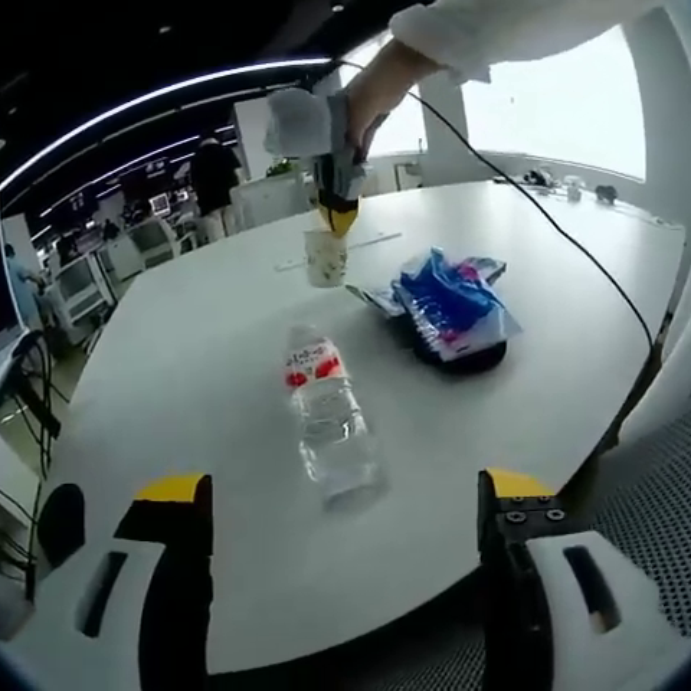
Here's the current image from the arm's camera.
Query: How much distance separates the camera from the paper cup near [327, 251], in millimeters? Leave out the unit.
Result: 389
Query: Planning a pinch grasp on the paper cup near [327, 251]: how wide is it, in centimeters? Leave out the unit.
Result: 5.3
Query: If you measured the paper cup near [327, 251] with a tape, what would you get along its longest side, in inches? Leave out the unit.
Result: 3.1
